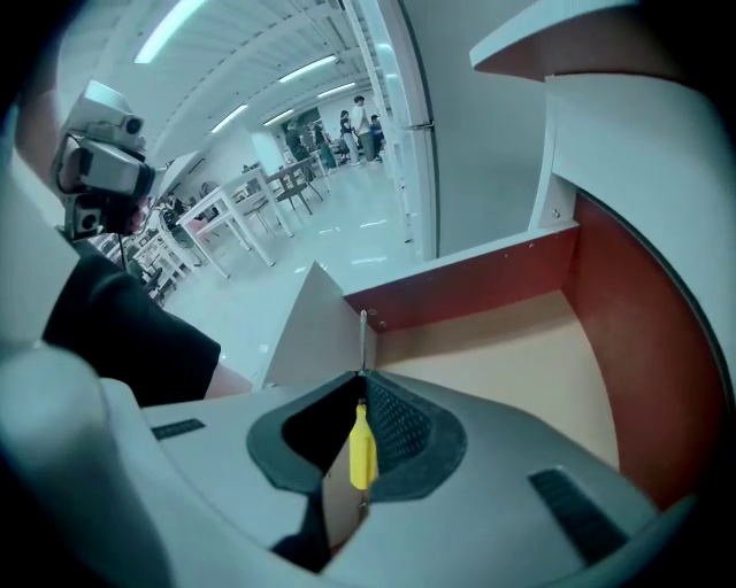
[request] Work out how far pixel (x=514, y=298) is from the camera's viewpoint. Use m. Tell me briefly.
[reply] Around 0.17 m.
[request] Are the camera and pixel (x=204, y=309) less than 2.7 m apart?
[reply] yes
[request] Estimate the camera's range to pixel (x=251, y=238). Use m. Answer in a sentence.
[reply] That's 1.25 m.
